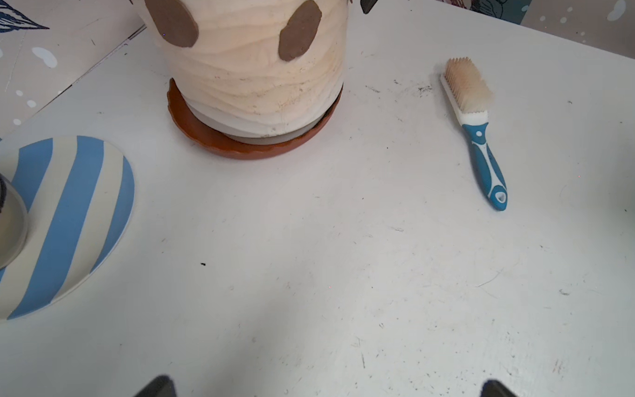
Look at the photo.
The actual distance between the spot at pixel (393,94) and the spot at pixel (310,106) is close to 15 cm.
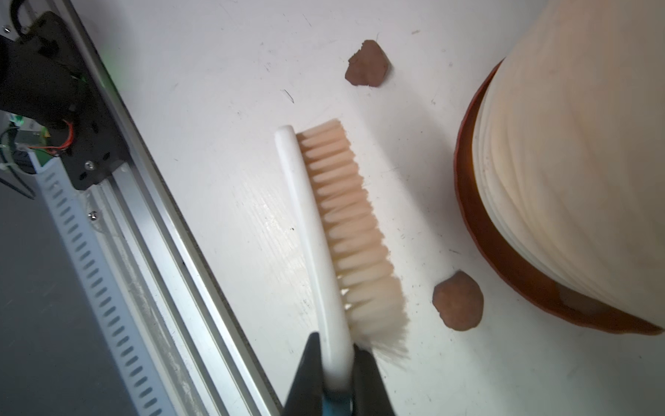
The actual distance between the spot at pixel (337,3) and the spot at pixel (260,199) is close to 19 cm.
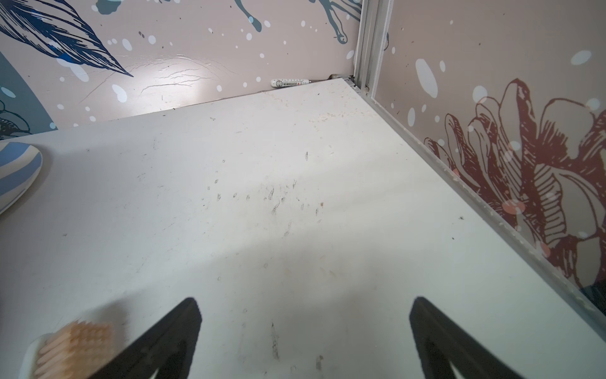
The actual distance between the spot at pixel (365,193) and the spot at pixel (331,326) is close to 13 cm.
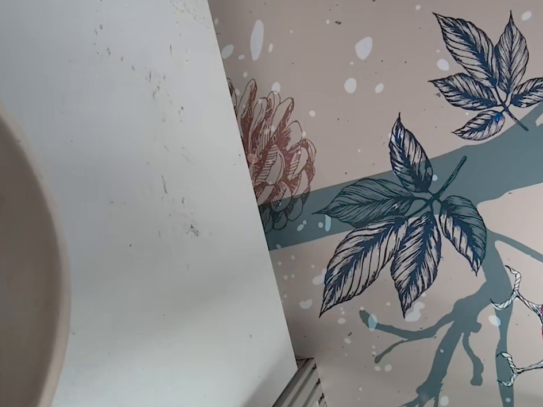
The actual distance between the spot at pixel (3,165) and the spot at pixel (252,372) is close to 47 cm.
